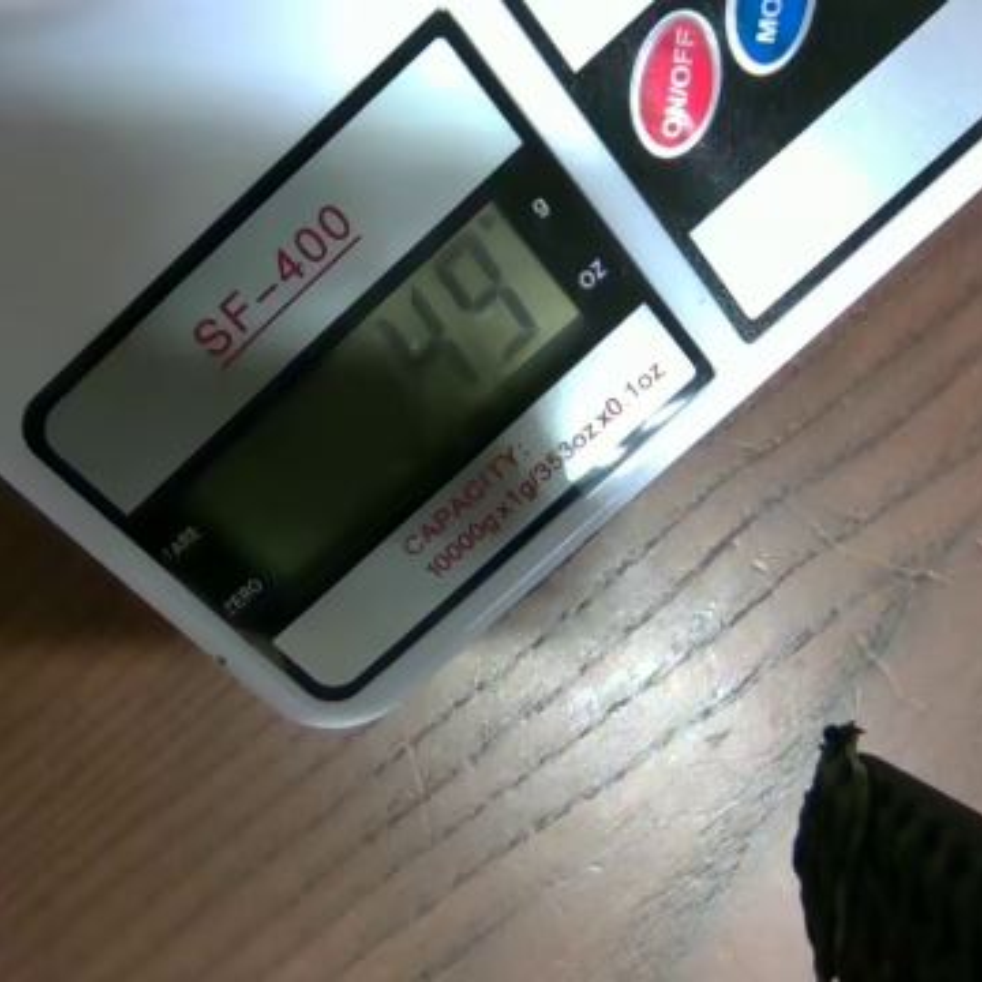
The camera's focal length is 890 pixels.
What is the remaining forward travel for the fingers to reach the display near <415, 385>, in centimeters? 3.2
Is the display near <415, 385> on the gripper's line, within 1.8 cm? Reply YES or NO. NO
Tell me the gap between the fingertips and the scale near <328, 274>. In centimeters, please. 6.0
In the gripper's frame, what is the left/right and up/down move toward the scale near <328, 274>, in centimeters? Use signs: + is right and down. -0.7, -5.0
